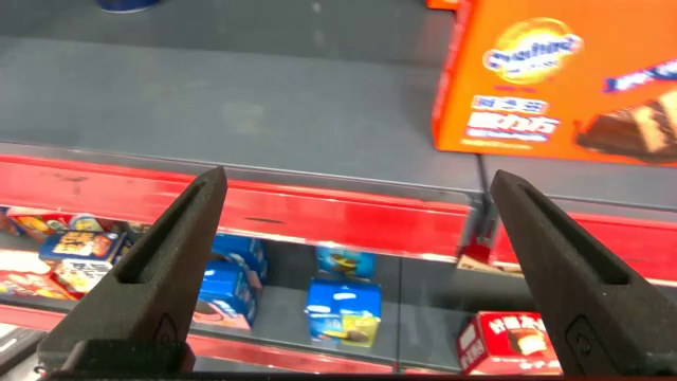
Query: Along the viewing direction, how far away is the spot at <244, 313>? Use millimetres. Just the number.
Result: 556
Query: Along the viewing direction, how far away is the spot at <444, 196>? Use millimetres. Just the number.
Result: 214
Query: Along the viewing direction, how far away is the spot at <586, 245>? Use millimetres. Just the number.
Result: 87
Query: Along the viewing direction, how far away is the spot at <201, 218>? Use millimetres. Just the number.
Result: 99
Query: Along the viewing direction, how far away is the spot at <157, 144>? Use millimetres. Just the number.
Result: 241
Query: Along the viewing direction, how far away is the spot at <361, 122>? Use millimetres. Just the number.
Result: 256
